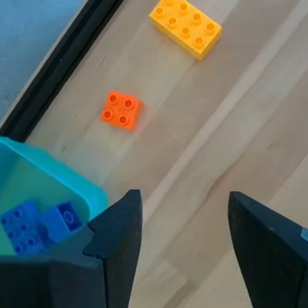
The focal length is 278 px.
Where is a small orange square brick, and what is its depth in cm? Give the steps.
Location: (120, 109)
Endpoints: (104, 105), (139, 116)
Size in the image = √((139 − 104)² + (116 − 105)²) = 37 px
Actual size ≈ 3.5 cm
Depth = focal length × actual size / size in the image = 278 × 3.5 / 37 = 26.3 cm
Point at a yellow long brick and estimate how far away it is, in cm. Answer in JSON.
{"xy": [185, 26], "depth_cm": 26.1}
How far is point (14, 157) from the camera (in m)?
0.29
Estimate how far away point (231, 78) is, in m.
0.27
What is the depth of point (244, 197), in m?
0.10
